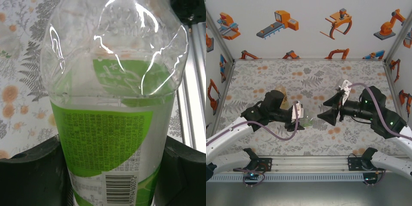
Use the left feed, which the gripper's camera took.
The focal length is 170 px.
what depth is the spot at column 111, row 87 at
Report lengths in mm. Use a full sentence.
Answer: The spot at column 111, row 87 lies at roughly 61 mm from the camera.
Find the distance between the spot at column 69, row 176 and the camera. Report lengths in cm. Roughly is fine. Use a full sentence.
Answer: The spot at column 69, row 176 appears at a camera distance of 9 cm.
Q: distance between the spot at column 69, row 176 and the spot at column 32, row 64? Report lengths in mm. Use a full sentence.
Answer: distance from the spot at column 69, row 176 to the spot at column 32, row 64 is roughly 371 mm
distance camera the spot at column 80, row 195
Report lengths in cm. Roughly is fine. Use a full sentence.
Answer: The spot at column 80, row 195 sits 9 cm from the camera.
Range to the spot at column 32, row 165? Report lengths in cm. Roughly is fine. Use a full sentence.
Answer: The spot at column 32, row 165 lies at roughly 6 cm from the camera.
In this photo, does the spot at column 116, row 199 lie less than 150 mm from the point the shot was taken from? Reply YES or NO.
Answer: YES.
